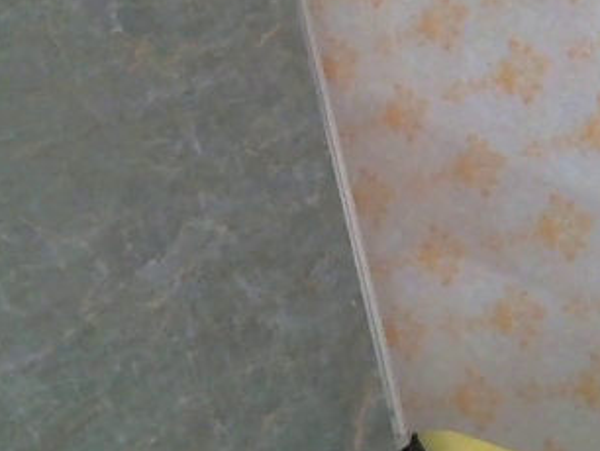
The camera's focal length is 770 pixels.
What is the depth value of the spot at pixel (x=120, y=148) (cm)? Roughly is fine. 52 centimeters
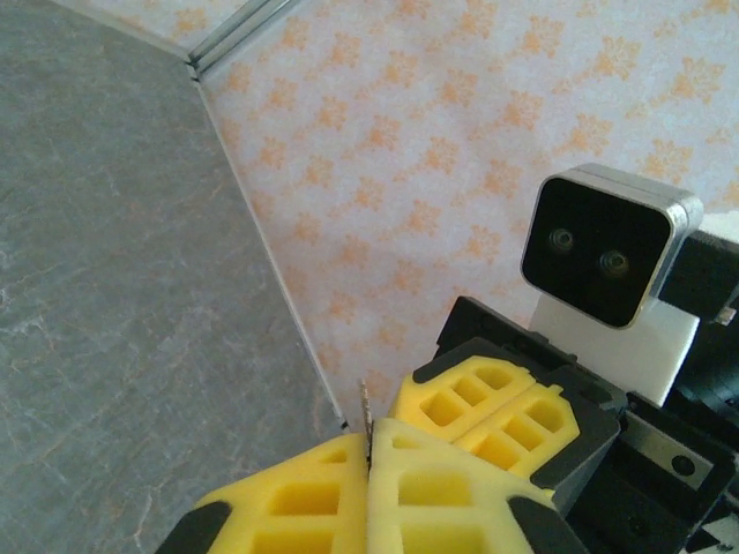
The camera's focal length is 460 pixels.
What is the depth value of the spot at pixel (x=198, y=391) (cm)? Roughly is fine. 47 centimeters
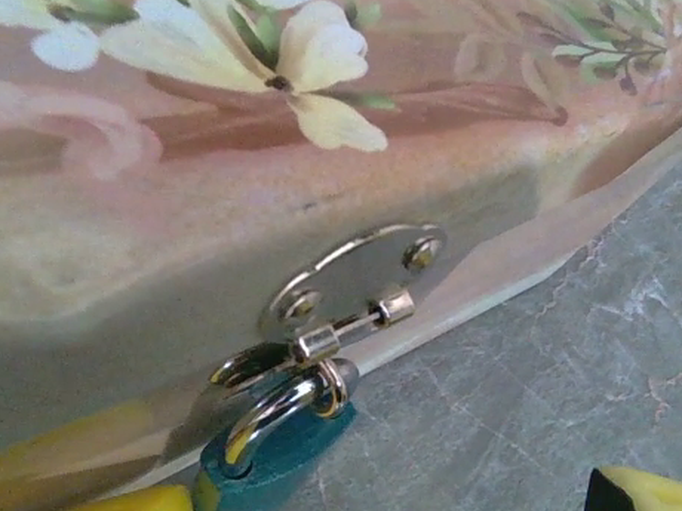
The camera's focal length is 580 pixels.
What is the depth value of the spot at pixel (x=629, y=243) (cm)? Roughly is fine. 20 centimeters
